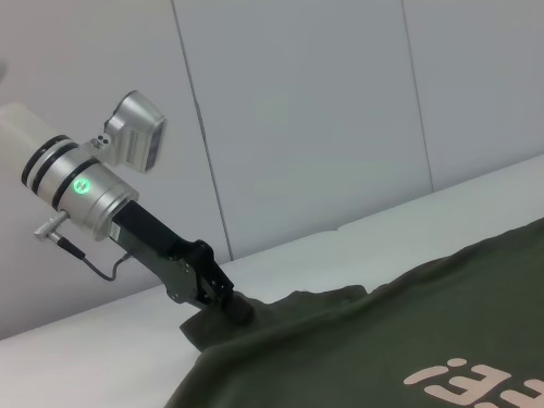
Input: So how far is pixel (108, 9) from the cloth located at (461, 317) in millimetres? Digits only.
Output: 616
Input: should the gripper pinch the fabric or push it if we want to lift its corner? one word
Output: Pinch
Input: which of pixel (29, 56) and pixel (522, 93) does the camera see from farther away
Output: pixel (522, 93)
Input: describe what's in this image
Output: A silver and white robot arm with a black gripper is at the edge of a dark green printed cloth on a white surface, with pale panels behind.
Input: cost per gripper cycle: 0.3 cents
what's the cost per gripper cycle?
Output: It's 0.3 cents per gripper cycle.
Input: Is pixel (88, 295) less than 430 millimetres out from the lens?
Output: nope
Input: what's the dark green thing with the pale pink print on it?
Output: a piece of fabric, maybe a shirt
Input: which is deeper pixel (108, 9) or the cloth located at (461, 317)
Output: pixel (108, 9)
